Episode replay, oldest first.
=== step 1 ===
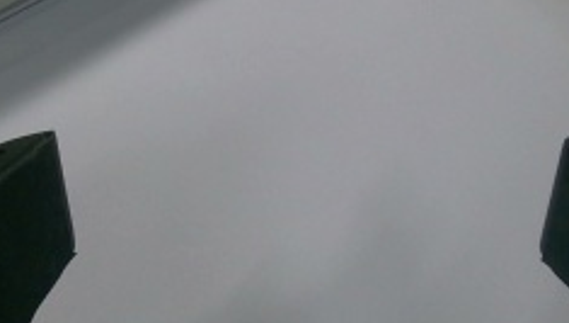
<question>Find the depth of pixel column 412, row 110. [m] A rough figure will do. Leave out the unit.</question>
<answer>0.19</answer>
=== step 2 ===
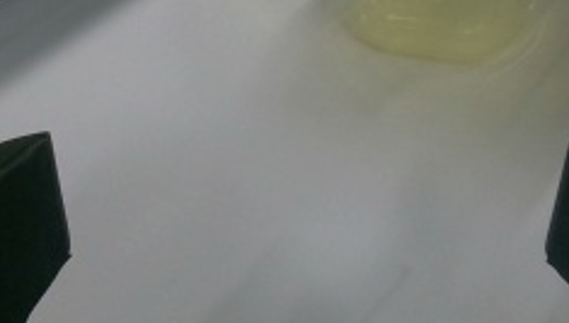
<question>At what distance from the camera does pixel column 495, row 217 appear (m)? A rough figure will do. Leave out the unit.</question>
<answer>0.15</answer>
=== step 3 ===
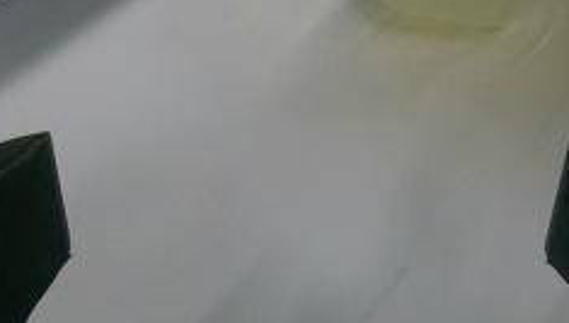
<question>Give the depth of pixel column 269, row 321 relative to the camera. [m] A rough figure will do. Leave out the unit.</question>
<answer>0.14</answer>
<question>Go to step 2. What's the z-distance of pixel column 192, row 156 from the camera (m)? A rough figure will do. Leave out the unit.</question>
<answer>0.17</answer>
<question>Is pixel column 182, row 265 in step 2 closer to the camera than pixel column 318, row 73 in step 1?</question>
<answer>yes</answer>
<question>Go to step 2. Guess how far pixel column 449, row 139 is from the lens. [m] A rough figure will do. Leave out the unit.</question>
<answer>0.17</answer>
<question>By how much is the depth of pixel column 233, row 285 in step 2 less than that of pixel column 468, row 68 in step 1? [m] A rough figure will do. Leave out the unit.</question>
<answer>0.06</answer>
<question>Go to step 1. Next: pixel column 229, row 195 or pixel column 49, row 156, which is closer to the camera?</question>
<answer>pixel column 49, row 156</answer>
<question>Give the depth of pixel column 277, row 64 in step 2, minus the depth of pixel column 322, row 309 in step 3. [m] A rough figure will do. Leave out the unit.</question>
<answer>0.05</answer>
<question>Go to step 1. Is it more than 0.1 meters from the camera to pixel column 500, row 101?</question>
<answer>yes</answer>
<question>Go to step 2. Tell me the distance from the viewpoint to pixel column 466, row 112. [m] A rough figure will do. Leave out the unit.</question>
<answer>0.17</answer>
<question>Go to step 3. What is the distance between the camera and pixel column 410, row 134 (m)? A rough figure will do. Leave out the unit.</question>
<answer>0.17</answer>
